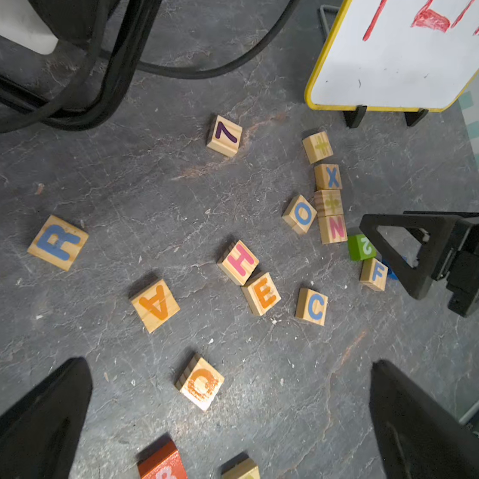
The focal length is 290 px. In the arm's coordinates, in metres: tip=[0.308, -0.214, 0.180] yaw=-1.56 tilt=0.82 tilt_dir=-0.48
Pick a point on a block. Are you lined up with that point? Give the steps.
Block: at (58, 243)
Where the gripper would land if it went straight down: (135, 323)
Error right in the image ≈ -0.061 m
Error up in the image ≈ 0.056 m
Image right, in the arm's axes = (cos(yaw), sin(yaw)) = (cos(-1.56), sin(-1.56)) = (0.011, -1.000)
Image up, in the arm's axes = (-sin(yaw), cos(yaw)) = (1.000, 0.011)
Move = error right × image right + error up × image up = -0.061 × (0.011, -1.000) + 0.056 × (1.000, 0.011) = (0.055, 0.062) m
New position = tip + move = (0.308, -0.214) + (0.055, 0.062) = (0.363, -0.152) m
Distance to move = √(0.055² + 0.062²) = 0.083 m
Lined up (within 0.02 m)? 0.083 ≥ 0.02, so no
